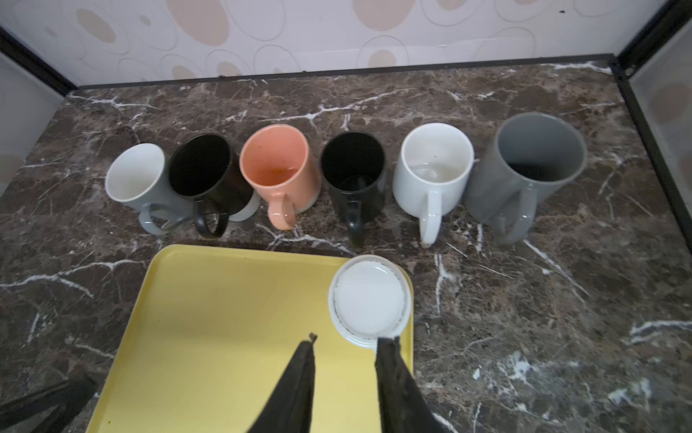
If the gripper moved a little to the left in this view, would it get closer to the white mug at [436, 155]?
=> No
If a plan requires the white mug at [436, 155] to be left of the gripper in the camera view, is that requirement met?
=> No
